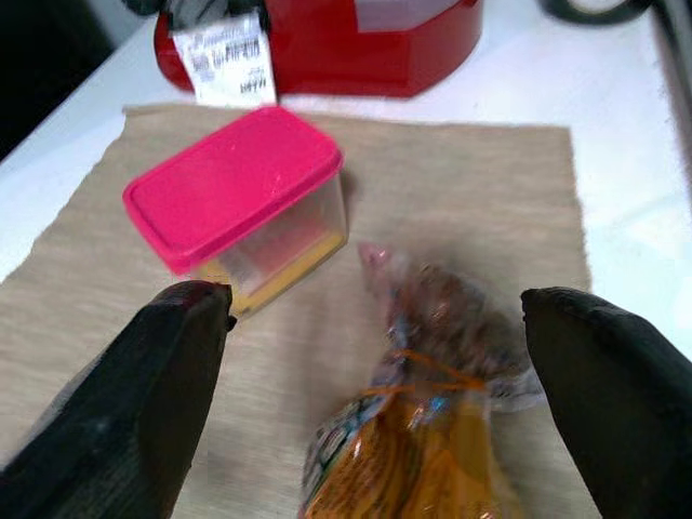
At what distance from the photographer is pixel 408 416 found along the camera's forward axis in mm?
144

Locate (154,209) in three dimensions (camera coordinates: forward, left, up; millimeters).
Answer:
(193, 83, 20)

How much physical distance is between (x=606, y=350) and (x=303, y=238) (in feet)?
0.528

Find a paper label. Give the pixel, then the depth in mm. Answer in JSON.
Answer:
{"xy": [225, 53], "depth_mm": 305}

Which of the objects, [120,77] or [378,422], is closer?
[378,422]

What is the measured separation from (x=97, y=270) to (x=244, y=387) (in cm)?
12.5

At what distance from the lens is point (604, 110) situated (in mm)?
292

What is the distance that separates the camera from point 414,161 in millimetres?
284

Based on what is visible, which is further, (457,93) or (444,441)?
(457,93)

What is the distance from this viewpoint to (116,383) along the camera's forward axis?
6.0 centimetres

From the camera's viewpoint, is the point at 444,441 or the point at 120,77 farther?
the point at 120,77

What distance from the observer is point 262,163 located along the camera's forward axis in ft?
0.650

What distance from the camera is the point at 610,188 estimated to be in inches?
9.86

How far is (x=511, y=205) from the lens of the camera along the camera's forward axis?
0.822 ft

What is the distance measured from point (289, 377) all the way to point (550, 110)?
0.249 meters

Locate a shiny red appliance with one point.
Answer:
[357, 44]

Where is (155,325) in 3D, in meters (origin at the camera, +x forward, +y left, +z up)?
(0.071, 0.031, -0.012)

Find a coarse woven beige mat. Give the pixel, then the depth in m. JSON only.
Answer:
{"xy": [455, 195], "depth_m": 0.261}

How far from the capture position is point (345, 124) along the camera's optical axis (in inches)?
12.31

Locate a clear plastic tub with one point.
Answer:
(242, 200)

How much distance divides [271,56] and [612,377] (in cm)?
30.1
